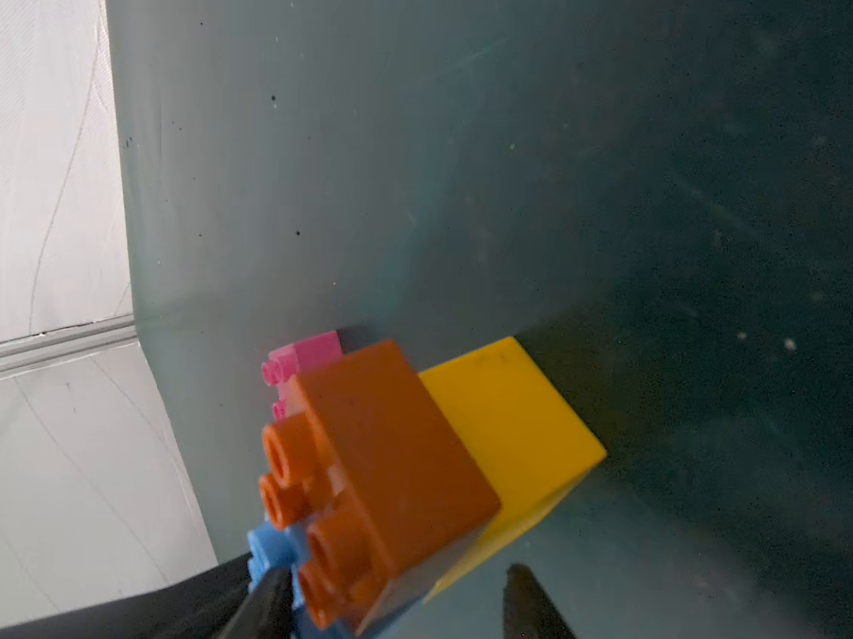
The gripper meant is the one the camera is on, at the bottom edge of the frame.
How far in front of the tool tip does the yellow lego brick at x=532, y=446 sit along the tool axis, ignoring sideways offset, in millimetres?
17 mm
The yellow lego brick at x=532, y=446, left of the hand or right of it?
Options: left | right
right
What three-part shift, in the hand's frame, reaches the orange brick at x=376, y=471?
Options: 2 mm to the left, 31 mm down and 1 mm back | 2 mm to the left, 31 mm up and 1 mm back
2 mm to the left, 31 mm up and 1 mm back
What vertical offset, in the gripper frame, lies between the yellow lego brick at x=532, y=446 and the gripper's approach axis?
Options: 20 mm up | 20 mm down
20 mm up
